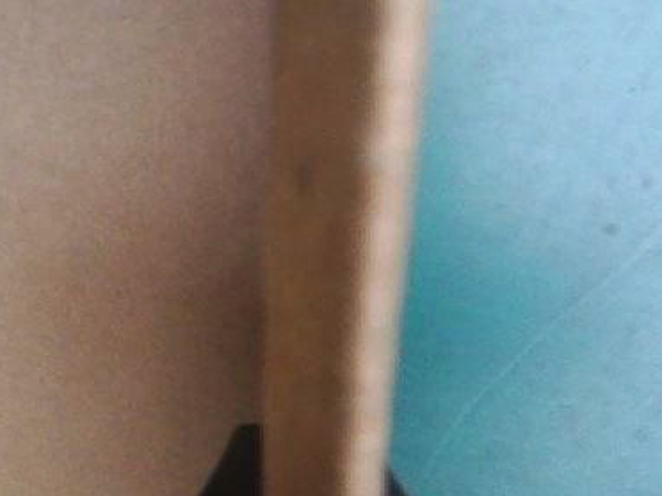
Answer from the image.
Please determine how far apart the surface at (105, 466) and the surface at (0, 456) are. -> 2.0 cm.
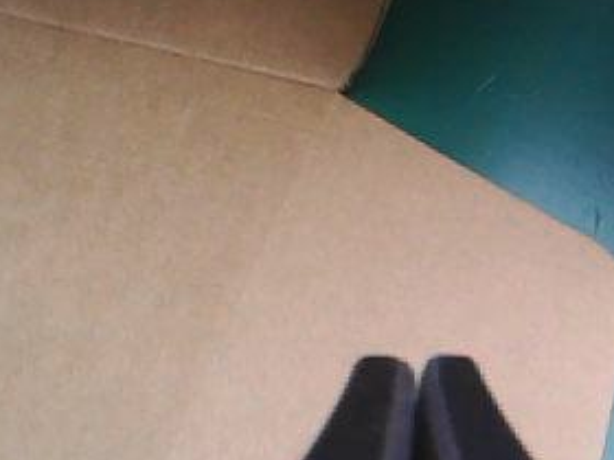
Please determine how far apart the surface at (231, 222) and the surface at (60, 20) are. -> 9.2 cm.
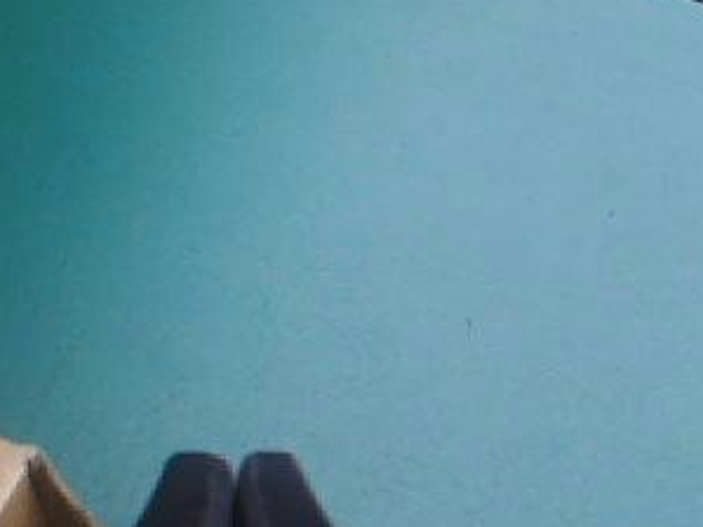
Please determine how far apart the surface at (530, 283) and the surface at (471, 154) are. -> 6.8 cm.
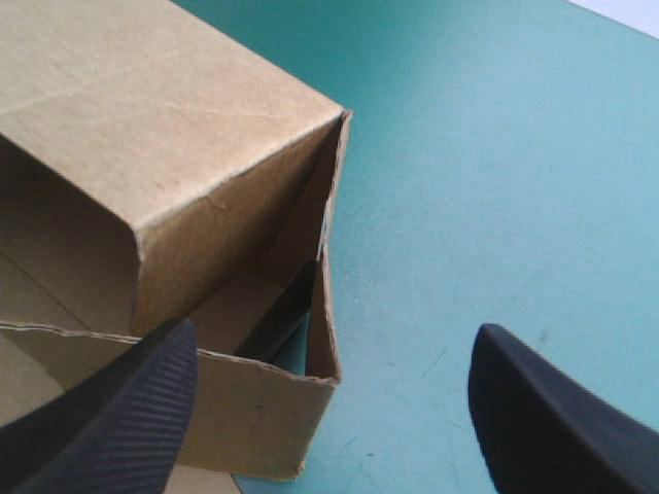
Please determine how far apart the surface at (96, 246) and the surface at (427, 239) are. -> 23.8 cm.
